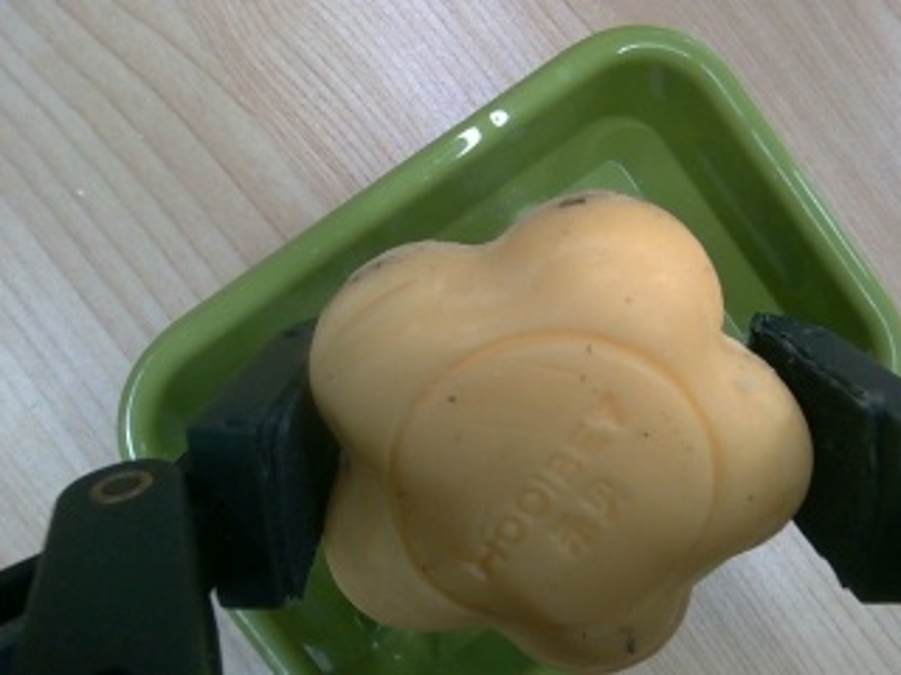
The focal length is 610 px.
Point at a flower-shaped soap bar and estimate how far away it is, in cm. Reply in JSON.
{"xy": [575, 437], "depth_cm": 6.1}
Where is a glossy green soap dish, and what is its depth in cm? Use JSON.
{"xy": [632, 119], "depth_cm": 12.6}
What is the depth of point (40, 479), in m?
0.138
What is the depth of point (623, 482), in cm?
6.1
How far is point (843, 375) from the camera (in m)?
0.077
